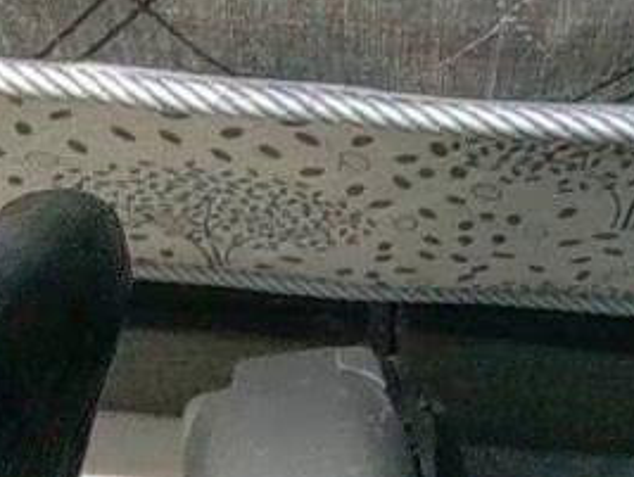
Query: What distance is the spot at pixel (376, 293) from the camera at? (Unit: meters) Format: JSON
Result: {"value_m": 0.388}
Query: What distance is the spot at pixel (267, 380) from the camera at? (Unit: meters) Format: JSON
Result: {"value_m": 0.265}
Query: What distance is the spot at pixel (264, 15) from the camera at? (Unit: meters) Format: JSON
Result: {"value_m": 0.238}
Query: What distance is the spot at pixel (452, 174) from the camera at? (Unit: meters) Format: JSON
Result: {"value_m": 0.289}
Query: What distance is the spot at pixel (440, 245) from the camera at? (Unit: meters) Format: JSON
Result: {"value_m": 0.338}
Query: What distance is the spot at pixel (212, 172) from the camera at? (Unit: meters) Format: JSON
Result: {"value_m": 0.309}
